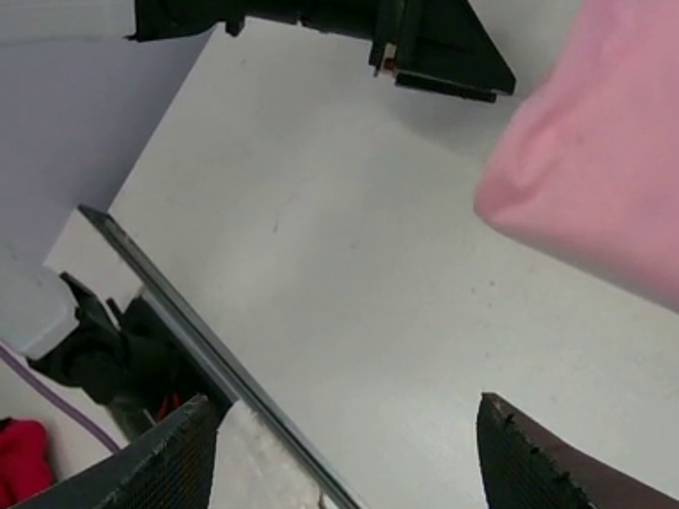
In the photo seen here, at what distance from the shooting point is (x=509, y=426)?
0.120m

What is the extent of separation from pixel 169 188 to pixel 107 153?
13.0 cm

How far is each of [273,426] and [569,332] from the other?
0.255m

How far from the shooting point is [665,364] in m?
0.410

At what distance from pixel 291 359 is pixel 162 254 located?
0.766ft

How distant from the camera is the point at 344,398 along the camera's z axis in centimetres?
54.7

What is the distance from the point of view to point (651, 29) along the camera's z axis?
45.6 cm

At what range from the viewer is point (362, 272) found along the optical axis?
57.5 cm

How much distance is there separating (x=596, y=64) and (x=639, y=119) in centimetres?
5.5

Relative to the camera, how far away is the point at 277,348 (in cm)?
60.6

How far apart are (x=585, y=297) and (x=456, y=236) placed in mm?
113

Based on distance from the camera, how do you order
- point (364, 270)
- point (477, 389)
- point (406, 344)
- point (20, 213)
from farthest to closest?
1. point (20, 213)
2. point (364, 270)
3. point (406, 344)
4. point (477, 389)

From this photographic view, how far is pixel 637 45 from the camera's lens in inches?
18.04

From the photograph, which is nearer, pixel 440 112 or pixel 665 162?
pixel 665 162

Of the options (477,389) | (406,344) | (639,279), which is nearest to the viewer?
(639,279)

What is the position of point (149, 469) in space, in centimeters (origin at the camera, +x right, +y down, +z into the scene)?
(-2.7, 3.1, 9.8)

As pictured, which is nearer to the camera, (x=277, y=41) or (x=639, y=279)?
(x=639, y=279)

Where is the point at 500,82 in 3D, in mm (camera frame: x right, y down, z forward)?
(110, -116, 481)

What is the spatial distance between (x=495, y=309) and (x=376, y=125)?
21.1 cm

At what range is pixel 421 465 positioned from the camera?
48.8 centimetres

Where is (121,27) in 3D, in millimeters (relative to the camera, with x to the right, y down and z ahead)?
(-135, -140, 446)

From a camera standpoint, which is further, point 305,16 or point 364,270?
point 364,270

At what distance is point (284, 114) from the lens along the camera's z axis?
0.697 metres
